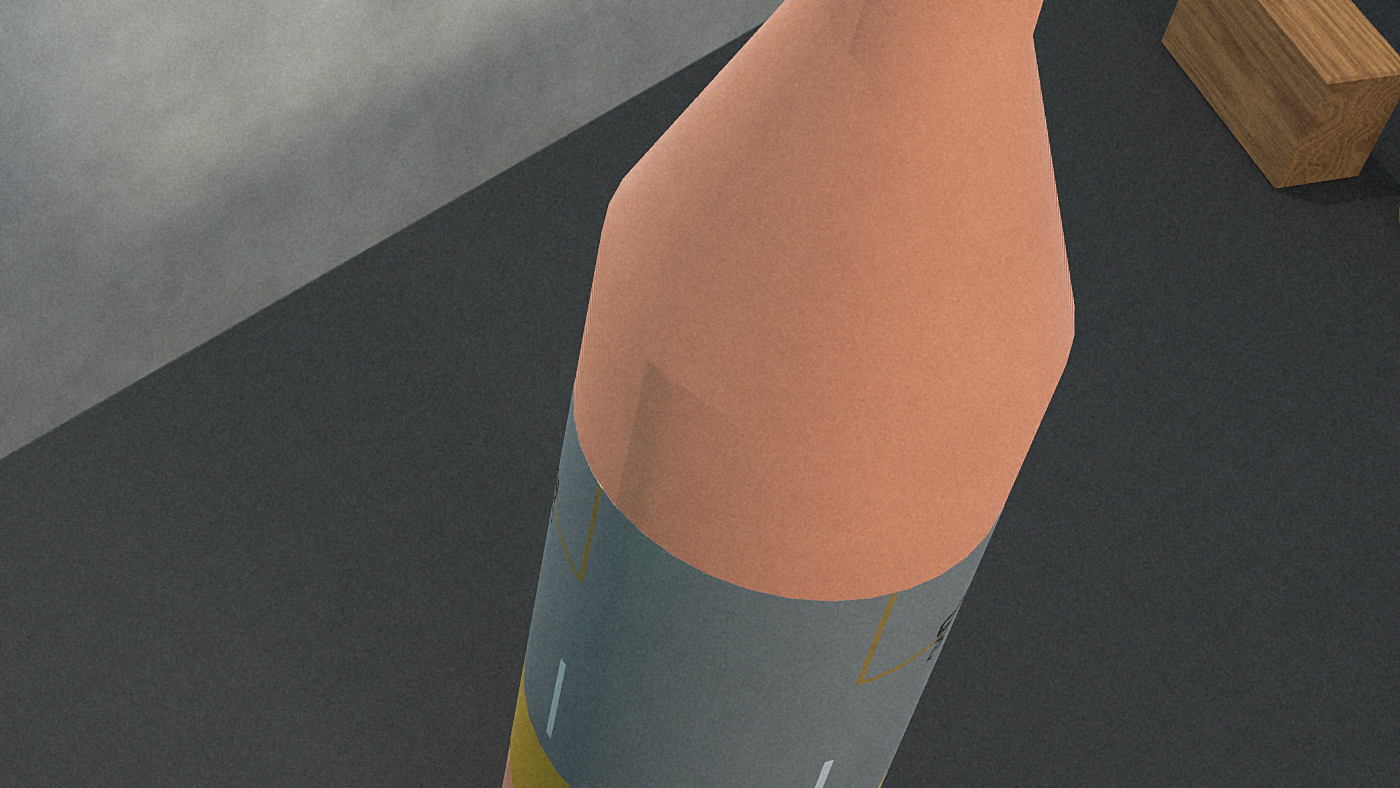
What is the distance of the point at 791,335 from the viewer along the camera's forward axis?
0.287m

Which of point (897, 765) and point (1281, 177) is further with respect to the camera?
point (1281, 177)

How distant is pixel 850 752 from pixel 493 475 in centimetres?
18.2

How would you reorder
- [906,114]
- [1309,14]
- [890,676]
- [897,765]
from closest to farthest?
[906,114] < [890,676] < [897,765] < [1309,14]

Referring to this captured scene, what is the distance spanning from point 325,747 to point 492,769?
38mm

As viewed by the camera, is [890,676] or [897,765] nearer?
[890,676]

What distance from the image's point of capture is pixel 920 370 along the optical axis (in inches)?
11.37

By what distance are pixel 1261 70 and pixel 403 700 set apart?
1.155 feet

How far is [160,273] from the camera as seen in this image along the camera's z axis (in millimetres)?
795

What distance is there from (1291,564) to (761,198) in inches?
12.22

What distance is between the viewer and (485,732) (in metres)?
0.468

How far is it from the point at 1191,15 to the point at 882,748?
1.258 ft

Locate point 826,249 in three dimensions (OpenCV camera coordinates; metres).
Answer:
(0.018, -0.020, 0.281)

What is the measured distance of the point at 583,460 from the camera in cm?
33.2

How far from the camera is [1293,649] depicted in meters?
0.525

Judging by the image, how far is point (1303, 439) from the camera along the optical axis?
22.74 inches

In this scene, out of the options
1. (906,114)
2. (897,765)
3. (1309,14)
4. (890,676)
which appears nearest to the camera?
(906,114)

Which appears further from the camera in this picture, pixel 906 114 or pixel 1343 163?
pixel 1343 163

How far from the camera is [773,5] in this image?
1.055 metres

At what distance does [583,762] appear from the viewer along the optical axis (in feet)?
1.227

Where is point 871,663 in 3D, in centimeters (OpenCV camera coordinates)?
(2.9, 4.5, 33.8)

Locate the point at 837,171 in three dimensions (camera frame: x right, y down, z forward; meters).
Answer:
(0.019, -0.030, 0.277)

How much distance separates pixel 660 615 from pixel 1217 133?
39.8 centimetres
